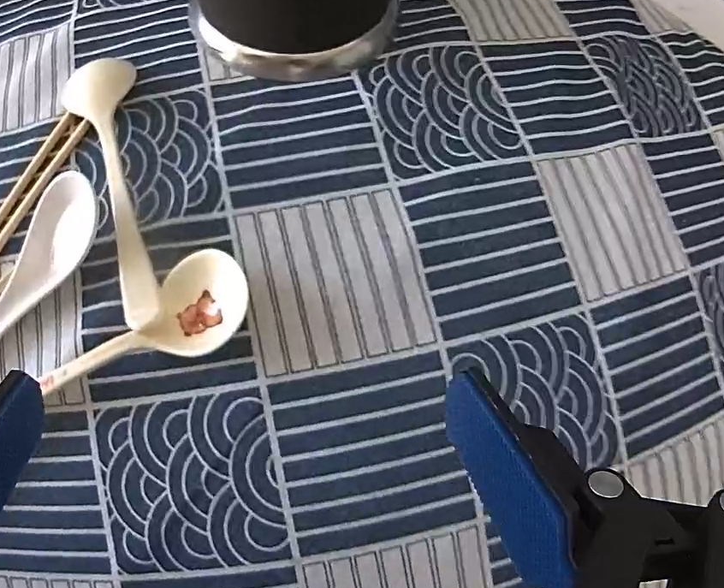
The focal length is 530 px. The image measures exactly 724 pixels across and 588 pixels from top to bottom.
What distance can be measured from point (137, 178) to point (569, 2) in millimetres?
285

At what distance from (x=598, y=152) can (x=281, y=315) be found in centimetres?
18.2

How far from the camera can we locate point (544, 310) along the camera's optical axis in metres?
0.225

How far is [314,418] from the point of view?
0.203m

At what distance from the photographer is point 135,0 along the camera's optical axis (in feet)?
0.834

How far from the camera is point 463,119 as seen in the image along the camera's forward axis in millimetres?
249

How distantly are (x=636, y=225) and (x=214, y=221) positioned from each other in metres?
0.206

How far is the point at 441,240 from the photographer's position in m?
0.229

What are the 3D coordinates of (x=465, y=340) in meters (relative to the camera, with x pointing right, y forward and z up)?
(0.044, 0.218, -0.020)

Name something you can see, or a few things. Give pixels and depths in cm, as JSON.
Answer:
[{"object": "cream spoon", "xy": [96, 91], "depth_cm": 21.9}, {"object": "capybara-print spoon", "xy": [203, 305], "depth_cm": 20.8}, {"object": "white spoon", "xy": [57, 232], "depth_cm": 19.8}]

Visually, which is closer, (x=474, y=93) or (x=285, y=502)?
(x=285, y=502)

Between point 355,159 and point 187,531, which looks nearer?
point 187,531

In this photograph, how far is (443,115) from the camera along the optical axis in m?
0.249

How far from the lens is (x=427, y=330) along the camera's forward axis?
218mm

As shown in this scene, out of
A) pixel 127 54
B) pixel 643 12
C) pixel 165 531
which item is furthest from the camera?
pixel 643 12

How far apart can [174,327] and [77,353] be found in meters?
0.044

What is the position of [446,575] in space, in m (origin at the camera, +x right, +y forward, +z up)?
(0.040, 0.191, -0.113)

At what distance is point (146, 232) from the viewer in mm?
216
